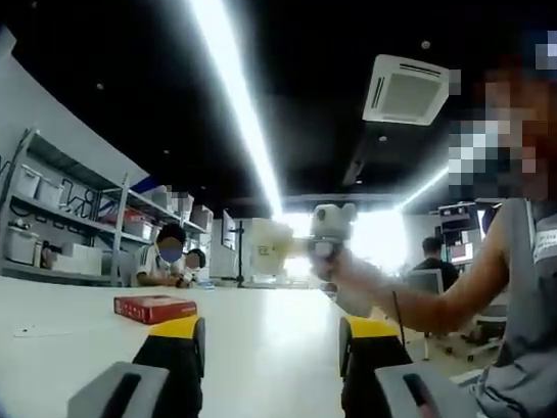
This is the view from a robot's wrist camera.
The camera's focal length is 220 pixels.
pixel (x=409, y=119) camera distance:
2094 mm
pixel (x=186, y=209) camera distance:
3989 mm
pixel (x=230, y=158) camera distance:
3558 mm
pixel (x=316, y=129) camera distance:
2855 mm
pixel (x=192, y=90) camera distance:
2109 mm
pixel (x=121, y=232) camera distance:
2108 mm
